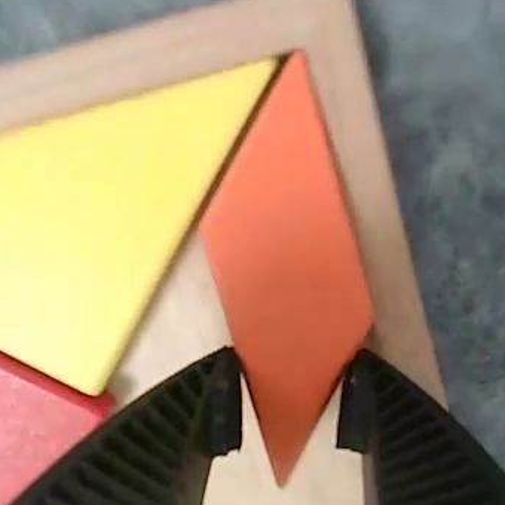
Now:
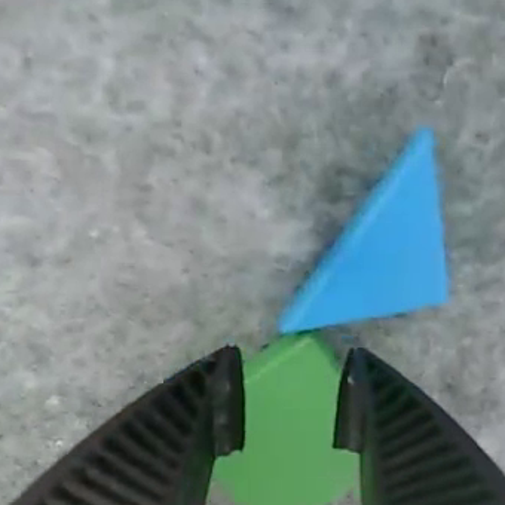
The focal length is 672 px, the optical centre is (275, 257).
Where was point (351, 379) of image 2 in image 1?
on the gripper
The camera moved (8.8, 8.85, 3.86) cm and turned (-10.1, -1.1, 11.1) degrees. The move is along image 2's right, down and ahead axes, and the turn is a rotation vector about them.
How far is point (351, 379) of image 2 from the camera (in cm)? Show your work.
Same point in image 1: it moves with the camera, so can't triangulate
Depth by eye ≈ 11.9 cm
